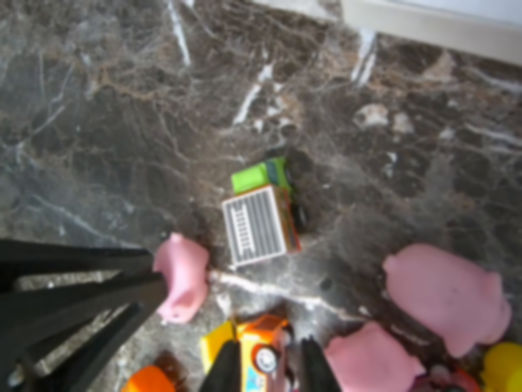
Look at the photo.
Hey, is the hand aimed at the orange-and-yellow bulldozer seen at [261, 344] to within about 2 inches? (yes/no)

Yes

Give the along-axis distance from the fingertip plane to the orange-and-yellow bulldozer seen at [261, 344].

0.9 inches in the pointing direction.

